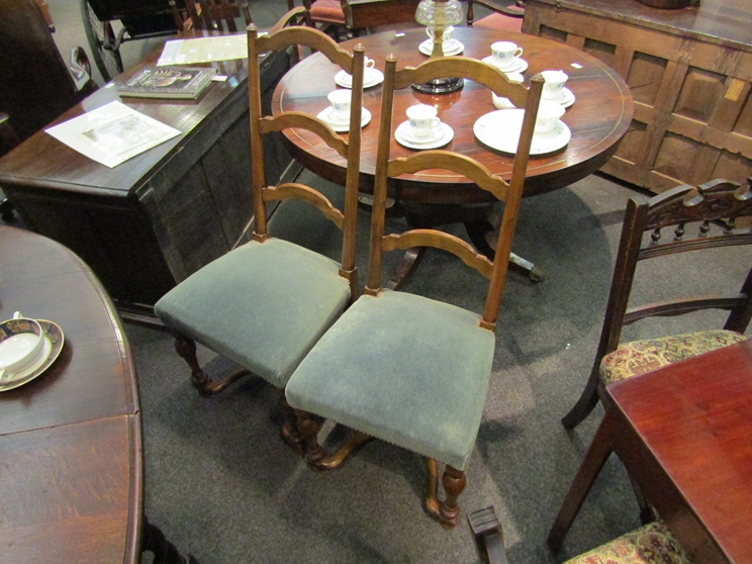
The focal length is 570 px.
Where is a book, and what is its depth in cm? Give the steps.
Pixel: (168, 82)
Opposite edges: (117, 87), (215, 74)
Apparent size = √((215 − 117)² + (87 − 74)²) = 99 px
Physical size ≈ 35.6 cm
Distance = focal length × physical size / apparent size = 570 × 35.6 / 99 = 205.0 cm
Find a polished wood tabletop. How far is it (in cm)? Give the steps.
Pixel: (461, 112)
Opposite edges: (273, 109), (631, 118)
Apparent size = √((631 − 273)² + (118 − 109)²) = 358 px
Physical size ≈ 103.8 cm
Distance = focal length × physical size / apparent size = 570 × 103.8 / 358 = 165.3 cm
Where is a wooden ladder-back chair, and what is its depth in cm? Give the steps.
Pixel: (415, 335)
Opposite edges: (428, 508), (472, 60)
Apparent size = √((472 − 428)² + (508 − 60)²) = 450 px
Physical size ≈ 102.9 cm
Distance = focal length × physical size / apparent size = 570 × 102.9 / 450 = 130.3 cm
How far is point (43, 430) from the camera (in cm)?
98.5
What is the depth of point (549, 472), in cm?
157.9
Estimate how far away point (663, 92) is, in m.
2.189
